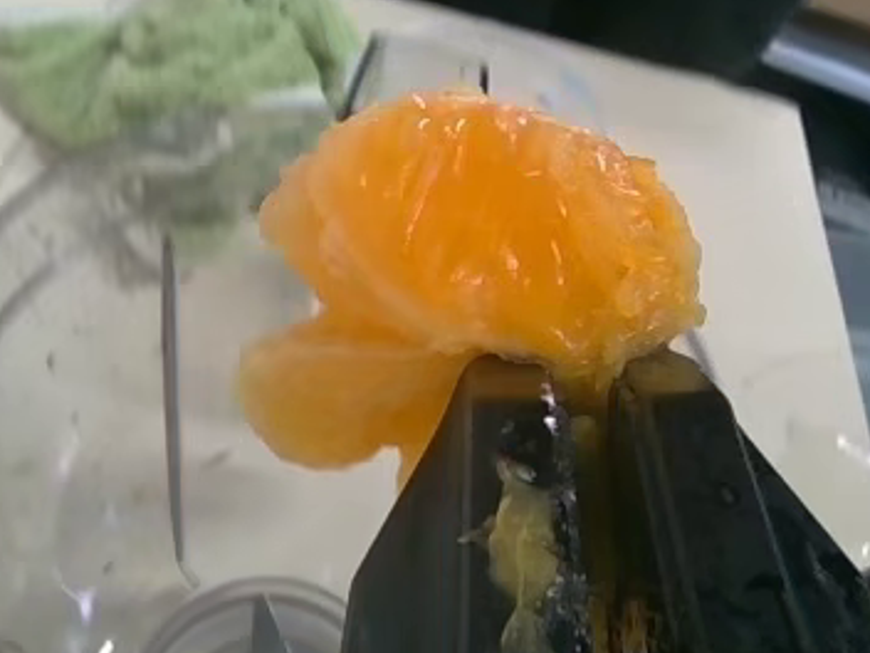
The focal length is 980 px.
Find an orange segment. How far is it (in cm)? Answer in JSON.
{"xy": [473, 273], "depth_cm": 8.9}
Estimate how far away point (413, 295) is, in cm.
9.0
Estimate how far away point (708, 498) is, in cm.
6.8
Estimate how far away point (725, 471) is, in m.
0.071
